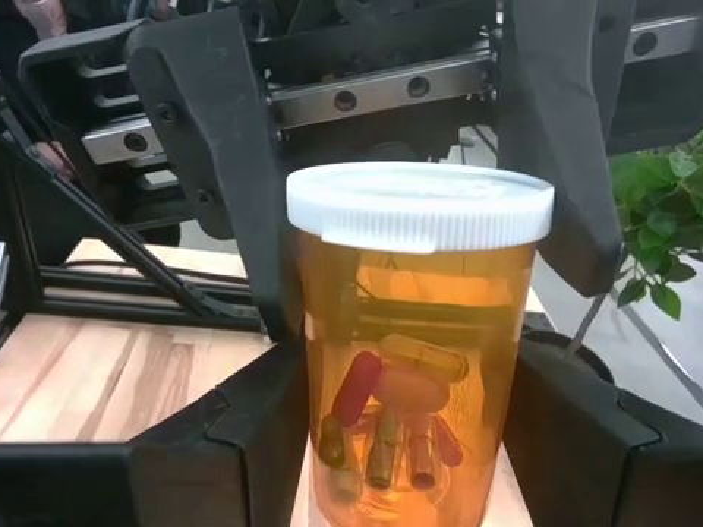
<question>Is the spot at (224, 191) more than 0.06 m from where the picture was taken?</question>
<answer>Yes.</answer>
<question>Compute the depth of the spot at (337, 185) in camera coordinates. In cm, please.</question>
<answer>8 cm or so.</answer>
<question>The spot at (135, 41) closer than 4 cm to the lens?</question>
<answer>No.</answer>
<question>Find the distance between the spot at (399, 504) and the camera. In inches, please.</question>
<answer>That's 3 in.</answer>
